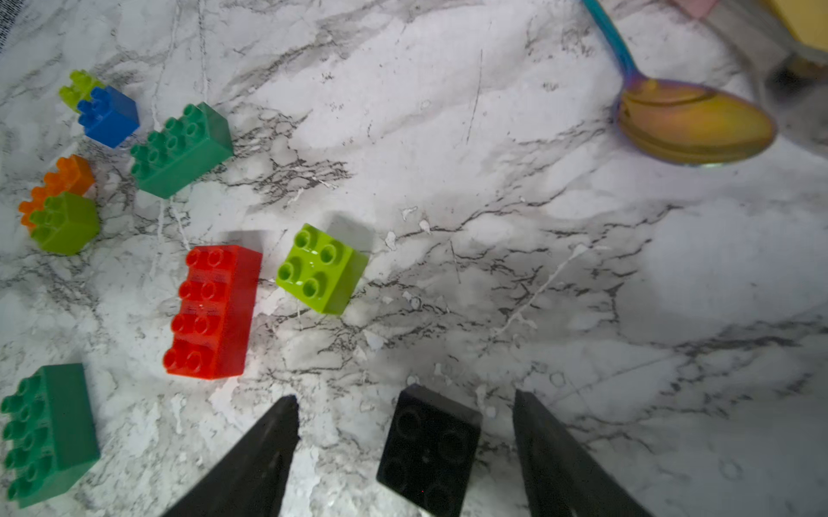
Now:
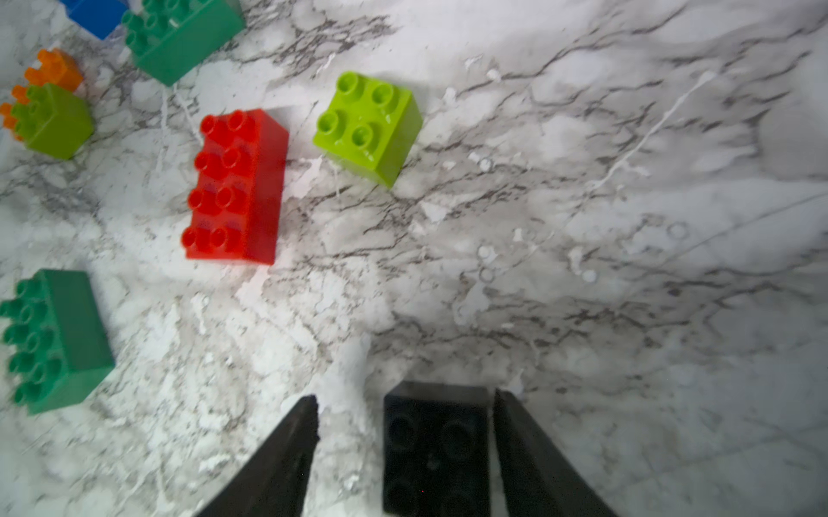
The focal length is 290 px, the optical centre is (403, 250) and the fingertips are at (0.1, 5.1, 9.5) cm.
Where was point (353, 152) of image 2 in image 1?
[305, 299]
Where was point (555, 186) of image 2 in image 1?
[467, 329]
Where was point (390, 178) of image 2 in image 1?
[339, 309]
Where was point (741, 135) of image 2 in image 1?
[603, 302]
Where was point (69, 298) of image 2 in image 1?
[64, 392]
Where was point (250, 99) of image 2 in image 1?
[232, 220]
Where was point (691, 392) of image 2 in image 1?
out of view
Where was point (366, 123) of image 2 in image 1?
[315, 274]
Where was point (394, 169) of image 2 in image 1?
[342, 302]
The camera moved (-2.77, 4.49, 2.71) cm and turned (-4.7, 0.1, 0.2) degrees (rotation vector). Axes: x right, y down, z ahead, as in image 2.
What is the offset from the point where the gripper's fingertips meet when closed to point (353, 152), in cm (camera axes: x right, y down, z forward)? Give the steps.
Same point in image 1: (305, 299)
Lens distortion: small, but non-square pixels can throw off triangulation
Depth by eye ≈ 11.1 cm
Right of the camera ≈ -1.9 cm
Down from the camera ≈ -3.5 cm
Offset = (right, down, depth) − fingertips = (-1.9, -3.5, 11.1) − (0.1, 5.1, 9.5) = (-2.0, -8.6, 1.6) cm
Is that point where the fingertips would close? no
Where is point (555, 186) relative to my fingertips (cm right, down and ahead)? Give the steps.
Same point in image 1: (467, 329)
Lens distortion: small, but non-square pixels can throw off triangulation
Depth by eye ≈ 10.8 cm
Right of the camera ≈ 5.7 cm
Down from the camera ≈ -2.2 cm
Offset = (right, down, depth) − fingertips = (5.7, -2.2, 10.8) − (0.1, 5.1, 9.5) = (5.6, -7.3, 1.3) cm
Is that point where the fingertips would close? no
